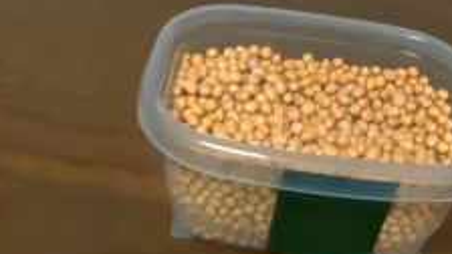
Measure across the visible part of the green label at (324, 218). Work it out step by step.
Real size: about 4.6 cm
Edge pixels: (274, 207), (379, 230)
Size in pixels = sqrt((379 - 274)^2 + (230 - 207)^2) = 107 px
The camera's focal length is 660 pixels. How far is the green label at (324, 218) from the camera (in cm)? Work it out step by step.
Depth = focal length * real size / size in pixels = 660 * 4.6 / 107 = 28.4 cm
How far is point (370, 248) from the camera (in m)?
0.287
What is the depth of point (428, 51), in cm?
34.0
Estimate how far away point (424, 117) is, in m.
0.317
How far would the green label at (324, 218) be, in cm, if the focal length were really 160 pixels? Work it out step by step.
Depth = focal length * real size / size in pixels = 160 * 4.6 / 107 = 6.9 cm
